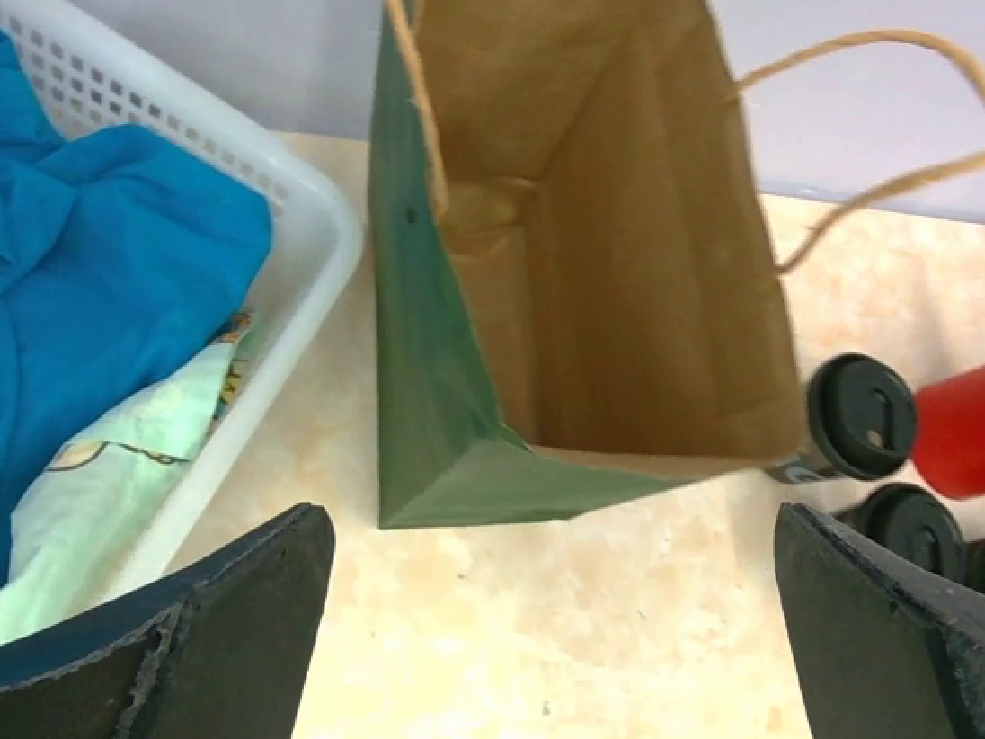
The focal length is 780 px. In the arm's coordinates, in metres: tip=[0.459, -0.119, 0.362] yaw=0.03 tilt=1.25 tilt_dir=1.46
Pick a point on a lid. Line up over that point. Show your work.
Lid: at (863, 414)
Spot straight below the gripper: (323, 645)
Gap right in the image ≈ 0.322 m
Gap up in the image ≈ 0.149 m
Image right, in the arm's axes = (cos(yaw), sin(yaw)) = (cos(0.03), sin(0.03)) = (1.000, 0.030)
Image up, in the arm's axes = (-sin(yaw), cos(yaw)) = (-0.030, 1.000)
Move = gap right × image right + gap up × image up = 0.322 × (1.000, 0.030) + 0.149 × (-0.030, 1.000) = (0.318, 0.159) m
Target = tip + move = (0.459, -0.119) + (0.318, 0.159) = (0.777, 0.040) m
Distance to move = √(0.318² + 0.159²) = 0.356 m
Lined up before moving (within 0.02 m)? 0.356 ≥ 0.02, so no
